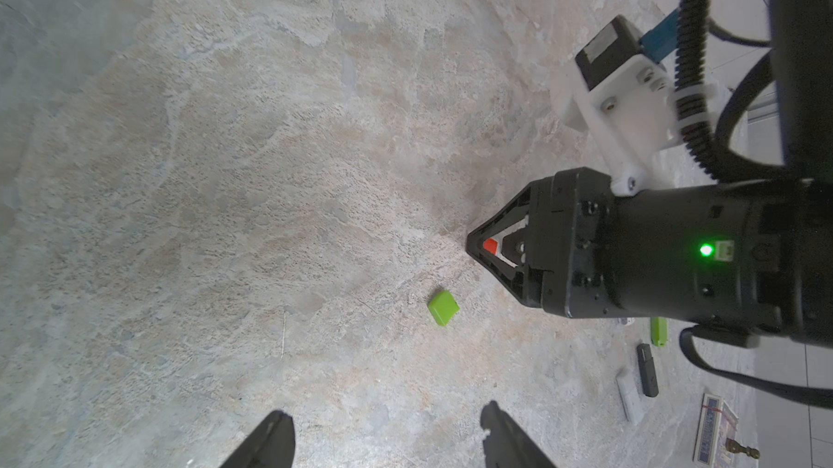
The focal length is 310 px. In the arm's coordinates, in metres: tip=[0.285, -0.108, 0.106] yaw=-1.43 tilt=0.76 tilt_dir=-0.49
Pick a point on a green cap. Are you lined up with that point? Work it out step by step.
Green cap: at (442, 307)
Where the gripper would land if lowered vertically: (311, 359)
Error right in the image ≈ 0.086 m
Error up in the image ≈ 0.025 m
Image right, in the arm's axes = (cos(yaw), sin(yaw)) = (cos(-1.43), sin(-1.43)) = (0.140, -0.990)
Image up, in the arm's axes = (-sin(yaw), cos(yaw)) = (0.990, 0.140)
Move = error right · image right + error up · image up = 0.086 · (0.140, -0.990) + 0.025 · (0.990, 0.140) = (0.037, -0.082) m
Goal = tip + move = (0.285, -0.108) + (0.037, -0.082) = (0.322, -0.190) m
Length of the move = √(0.037² + (-0.082)²) = 0.090 m
Lined up (within 0.02 m)? 0.090 ≥ 0.02, so no
